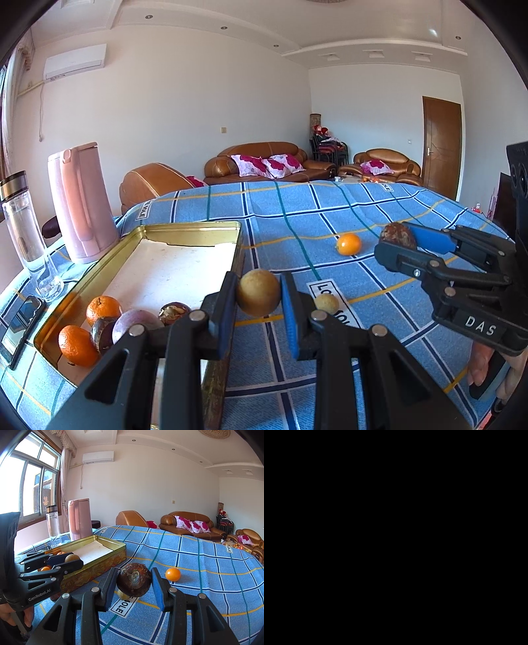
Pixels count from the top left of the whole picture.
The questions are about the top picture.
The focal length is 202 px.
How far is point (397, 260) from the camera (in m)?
0.112
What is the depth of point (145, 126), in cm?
195.5
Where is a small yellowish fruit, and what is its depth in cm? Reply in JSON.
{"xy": [327, 303], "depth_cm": 18.8}
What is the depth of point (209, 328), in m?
0.075
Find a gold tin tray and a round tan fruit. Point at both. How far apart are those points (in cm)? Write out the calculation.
Gold tin tray: pixel (198, 228), depth ≈ 32.5 cm
Round tan fruit: pixel (258, 292), depth ≈ 10.3 cm
Gap across the image ≈ 10.4 cm
Depth gap = 32.5 - 10.3 = 22.2 cm
Straight-line distance = √(gap across the image² + depth gap²) = √(10.4² + 22.2²) = 24.5 cm
